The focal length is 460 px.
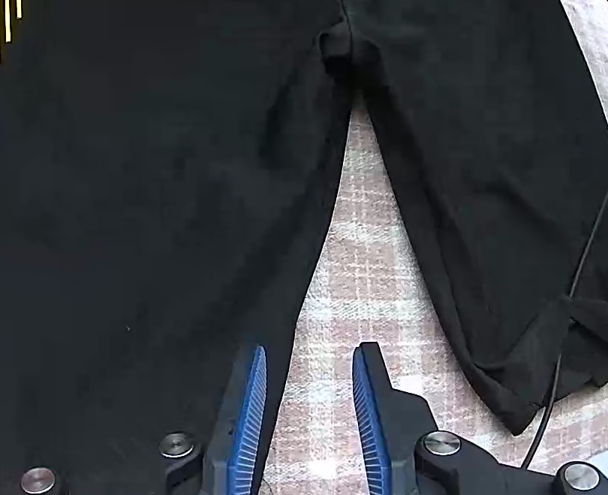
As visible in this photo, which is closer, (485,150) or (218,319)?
(218,319)

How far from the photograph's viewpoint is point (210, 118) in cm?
23.3

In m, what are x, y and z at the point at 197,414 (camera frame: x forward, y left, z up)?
(0.203, 0.050, -0.078)

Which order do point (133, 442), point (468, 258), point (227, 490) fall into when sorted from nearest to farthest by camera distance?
point (227, 490) → point (133, 442) → point (468, 258)

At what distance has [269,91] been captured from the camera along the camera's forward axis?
24.5 cm

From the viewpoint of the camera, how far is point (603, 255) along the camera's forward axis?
0.278 metres

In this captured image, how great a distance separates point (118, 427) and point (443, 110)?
256 millimetres

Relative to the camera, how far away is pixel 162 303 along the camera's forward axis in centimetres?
21.0

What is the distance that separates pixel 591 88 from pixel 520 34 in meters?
0.073

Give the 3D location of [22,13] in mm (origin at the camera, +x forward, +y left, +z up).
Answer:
(207, 165, 134)

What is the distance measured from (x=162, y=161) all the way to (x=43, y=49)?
0.328ft

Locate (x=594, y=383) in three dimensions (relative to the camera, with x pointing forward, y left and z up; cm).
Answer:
(26.0, -19.6, -9.4)

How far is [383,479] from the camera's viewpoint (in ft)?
0.236

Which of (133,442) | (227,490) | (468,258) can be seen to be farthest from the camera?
(468,258)

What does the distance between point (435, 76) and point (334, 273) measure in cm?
14.7

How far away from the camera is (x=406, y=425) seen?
0.085 m

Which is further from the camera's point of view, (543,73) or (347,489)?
(543,73)

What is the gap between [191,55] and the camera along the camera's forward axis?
0.775 feet

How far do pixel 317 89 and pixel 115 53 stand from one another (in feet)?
0.382

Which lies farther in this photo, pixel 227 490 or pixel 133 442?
pixel 133 442

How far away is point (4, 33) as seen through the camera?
0.201 metres

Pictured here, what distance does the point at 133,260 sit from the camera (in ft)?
0.687
